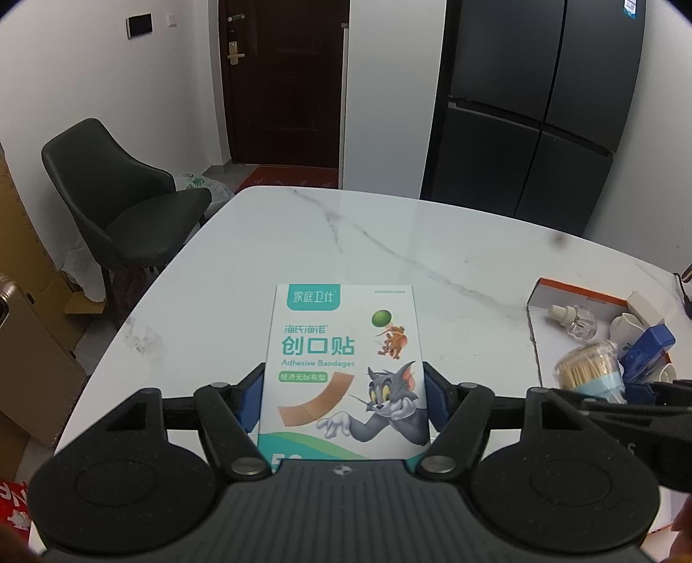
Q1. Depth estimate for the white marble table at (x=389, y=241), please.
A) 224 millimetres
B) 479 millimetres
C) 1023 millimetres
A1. B)

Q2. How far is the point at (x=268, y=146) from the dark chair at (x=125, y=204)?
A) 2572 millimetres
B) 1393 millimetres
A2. B)

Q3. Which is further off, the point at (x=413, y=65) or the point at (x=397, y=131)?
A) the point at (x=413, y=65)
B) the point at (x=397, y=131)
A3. B)

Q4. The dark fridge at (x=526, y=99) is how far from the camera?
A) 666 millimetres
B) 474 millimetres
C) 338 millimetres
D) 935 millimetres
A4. D)

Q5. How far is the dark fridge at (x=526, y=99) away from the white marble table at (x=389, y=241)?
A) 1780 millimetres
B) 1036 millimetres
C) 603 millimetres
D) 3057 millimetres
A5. B)

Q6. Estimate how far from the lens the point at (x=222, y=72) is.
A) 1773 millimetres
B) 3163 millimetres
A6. A)

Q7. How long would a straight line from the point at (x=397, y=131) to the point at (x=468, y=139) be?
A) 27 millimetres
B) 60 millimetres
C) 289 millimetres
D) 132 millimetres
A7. C)

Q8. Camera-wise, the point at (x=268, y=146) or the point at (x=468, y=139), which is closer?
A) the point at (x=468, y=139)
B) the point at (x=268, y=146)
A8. A)

